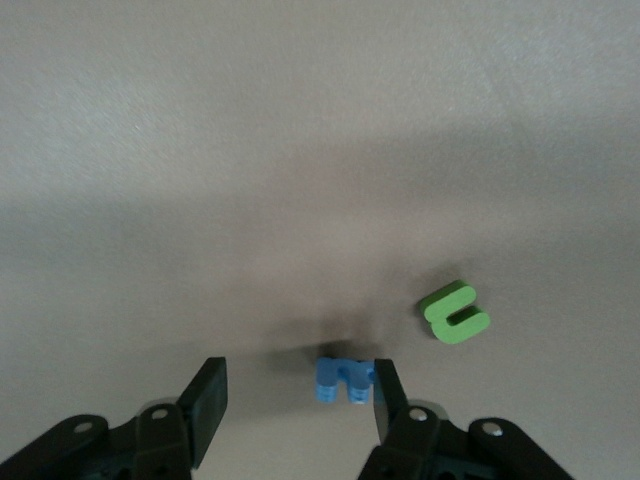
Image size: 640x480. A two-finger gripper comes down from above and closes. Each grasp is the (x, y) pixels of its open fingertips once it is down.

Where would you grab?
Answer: [[405, 334], [498, 286]]

